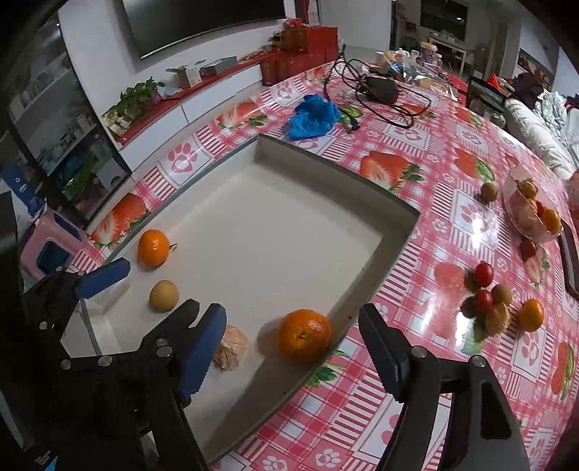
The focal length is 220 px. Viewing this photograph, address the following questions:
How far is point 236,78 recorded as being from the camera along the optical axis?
4.741 feet

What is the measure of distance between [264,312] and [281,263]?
0.146 feet

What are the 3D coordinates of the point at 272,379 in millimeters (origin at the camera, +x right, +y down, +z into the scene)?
(-14, 96, 142)

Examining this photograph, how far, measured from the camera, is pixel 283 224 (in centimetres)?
21.0

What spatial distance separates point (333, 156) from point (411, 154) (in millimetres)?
116

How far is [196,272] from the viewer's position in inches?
7.52

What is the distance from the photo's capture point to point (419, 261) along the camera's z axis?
0.181 m

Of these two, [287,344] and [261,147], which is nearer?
[287,344]

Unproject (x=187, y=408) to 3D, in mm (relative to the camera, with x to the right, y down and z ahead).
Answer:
(-83, 128, 129)

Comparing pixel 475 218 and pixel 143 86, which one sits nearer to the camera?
pixel 475 218

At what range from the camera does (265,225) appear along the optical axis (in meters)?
0.211

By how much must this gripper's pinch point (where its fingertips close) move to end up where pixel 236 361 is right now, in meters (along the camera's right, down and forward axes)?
(-0.038, 0.039, 0.003)

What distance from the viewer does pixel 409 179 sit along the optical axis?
9.19 inches

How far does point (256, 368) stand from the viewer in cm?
14.7

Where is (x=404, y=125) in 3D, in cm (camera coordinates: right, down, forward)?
(19.0, -20.6, 30.2)

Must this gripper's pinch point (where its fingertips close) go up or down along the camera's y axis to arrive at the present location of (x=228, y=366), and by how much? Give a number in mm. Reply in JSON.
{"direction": "down", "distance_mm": 46}

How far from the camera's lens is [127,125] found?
3.358 ft

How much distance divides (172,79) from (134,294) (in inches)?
71.95

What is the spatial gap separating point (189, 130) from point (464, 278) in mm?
1718

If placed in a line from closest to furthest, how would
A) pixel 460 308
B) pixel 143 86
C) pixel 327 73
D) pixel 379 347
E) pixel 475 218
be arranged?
pixel 379 347
pixel 460 308
pixel 475 218
pixel 327 73
pixel 143 86

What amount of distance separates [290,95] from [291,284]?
0.368 metres

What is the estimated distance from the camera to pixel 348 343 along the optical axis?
15.3 cm

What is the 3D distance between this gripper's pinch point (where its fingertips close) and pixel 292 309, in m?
0.041

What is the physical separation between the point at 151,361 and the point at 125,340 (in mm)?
157

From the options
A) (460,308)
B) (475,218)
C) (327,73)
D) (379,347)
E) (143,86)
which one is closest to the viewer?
(379,347)

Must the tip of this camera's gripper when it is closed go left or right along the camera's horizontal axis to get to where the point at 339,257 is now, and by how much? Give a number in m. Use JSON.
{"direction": "right", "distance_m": 0.040}
